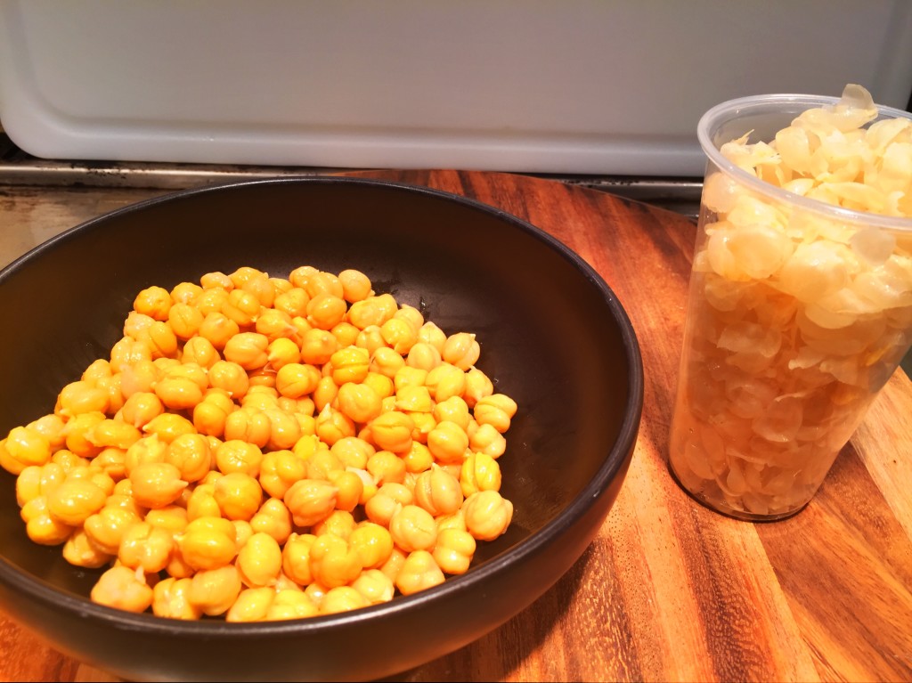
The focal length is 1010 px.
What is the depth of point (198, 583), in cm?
22.3
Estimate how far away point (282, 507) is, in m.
0.251
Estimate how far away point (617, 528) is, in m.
0.261
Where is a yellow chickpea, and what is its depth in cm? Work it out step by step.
Position in the image: (122, 590)
Opposite edges: (93, 585), (151, 596)
Size in the image = √((151 − 93)² + (596 − 585)²) = 59 px
Actual size ≈ 1.3 cm
Depth = focal length × actual size / size in the image = 1010 × 1.3 / 59 = 22.3 cm
